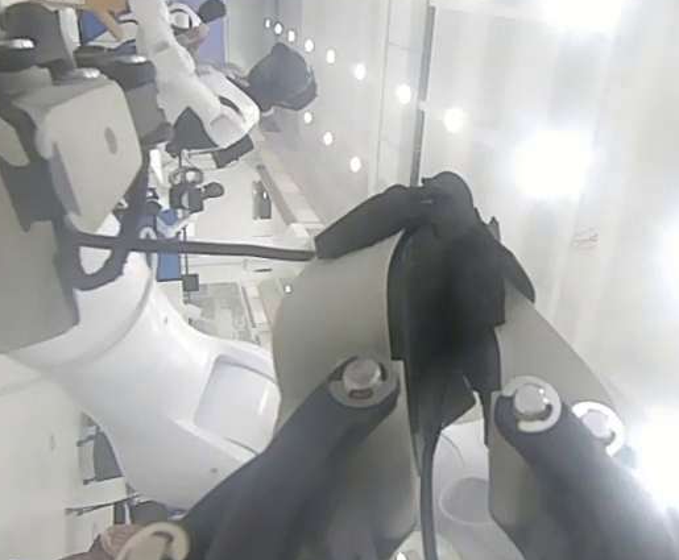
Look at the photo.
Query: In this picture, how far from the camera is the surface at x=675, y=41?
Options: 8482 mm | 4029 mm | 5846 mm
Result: 4029 mm
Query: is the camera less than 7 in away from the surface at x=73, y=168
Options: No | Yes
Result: Yes
